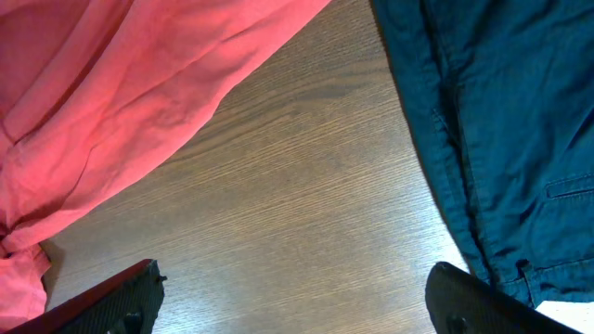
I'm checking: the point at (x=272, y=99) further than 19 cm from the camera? yes
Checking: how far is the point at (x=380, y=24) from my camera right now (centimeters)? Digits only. 24.4
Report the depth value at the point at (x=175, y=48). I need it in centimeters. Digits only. 26.0
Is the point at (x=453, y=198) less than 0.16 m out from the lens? no
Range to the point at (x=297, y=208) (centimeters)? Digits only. 28.9
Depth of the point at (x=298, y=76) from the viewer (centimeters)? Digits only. 26.1
